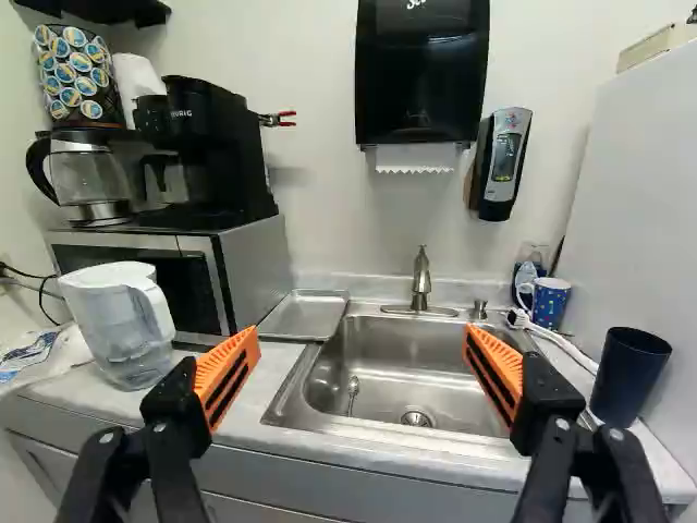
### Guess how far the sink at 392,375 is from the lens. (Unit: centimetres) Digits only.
87

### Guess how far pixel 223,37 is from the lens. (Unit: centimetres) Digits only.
78

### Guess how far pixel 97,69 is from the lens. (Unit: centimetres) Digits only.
69

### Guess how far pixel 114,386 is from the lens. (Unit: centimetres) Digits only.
57

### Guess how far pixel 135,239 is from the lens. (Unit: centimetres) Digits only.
59

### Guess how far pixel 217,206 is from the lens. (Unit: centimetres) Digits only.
69

